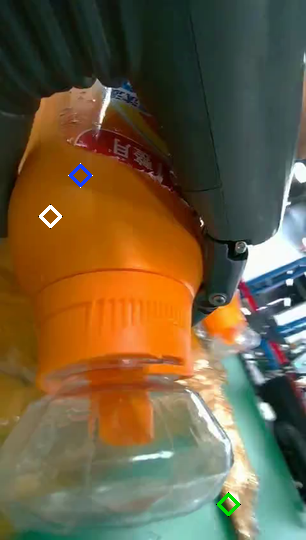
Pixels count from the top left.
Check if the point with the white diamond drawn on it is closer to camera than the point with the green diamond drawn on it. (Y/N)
Y
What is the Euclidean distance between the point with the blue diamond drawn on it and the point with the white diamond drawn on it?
About 1.9 centimetres
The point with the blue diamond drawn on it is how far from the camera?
About 10.1 centimetres
